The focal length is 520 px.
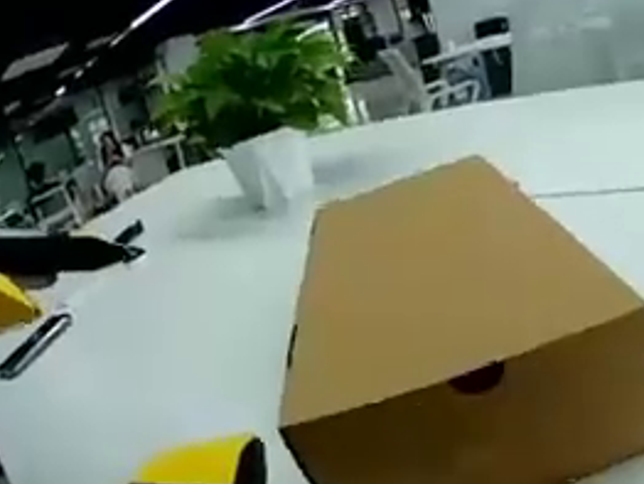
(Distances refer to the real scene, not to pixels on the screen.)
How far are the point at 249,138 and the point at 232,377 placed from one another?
0.42 metres

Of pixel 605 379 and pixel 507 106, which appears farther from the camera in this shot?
pixel 507 106

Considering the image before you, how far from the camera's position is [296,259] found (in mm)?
606

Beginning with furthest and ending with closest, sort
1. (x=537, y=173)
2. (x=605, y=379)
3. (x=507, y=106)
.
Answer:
(x=507, y=106)
(x=537, y=173)
(x=605, y=379)

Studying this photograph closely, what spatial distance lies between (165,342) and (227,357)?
0.364 feet

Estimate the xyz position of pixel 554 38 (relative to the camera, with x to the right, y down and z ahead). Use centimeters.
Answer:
(54.2, -49.9, 109.0)

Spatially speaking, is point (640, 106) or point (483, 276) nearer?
point (483, 276)

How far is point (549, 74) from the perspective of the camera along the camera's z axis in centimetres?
112.2

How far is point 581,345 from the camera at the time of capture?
17.6 centimetres

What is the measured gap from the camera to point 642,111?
67.0 centimetres

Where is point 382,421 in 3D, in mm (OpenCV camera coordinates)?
(21, 69, 190)

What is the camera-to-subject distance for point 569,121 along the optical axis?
747 millimetres

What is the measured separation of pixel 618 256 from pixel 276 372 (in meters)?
0.29

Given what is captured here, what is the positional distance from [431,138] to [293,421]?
803mm

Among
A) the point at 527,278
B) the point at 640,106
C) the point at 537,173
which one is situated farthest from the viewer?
the point at 640,106

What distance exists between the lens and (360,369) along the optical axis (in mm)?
212

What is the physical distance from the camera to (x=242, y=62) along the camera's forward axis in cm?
72.8

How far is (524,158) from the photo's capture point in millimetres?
649

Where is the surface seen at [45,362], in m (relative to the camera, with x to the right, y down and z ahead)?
(-0.372, 0.155, 0.599)

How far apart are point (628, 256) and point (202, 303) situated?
1.468ft

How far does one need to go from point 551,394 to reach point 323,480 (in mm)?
100

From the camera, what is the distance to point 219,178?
1.29m

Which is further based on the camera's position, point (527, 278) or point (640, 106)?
point (640, 106)
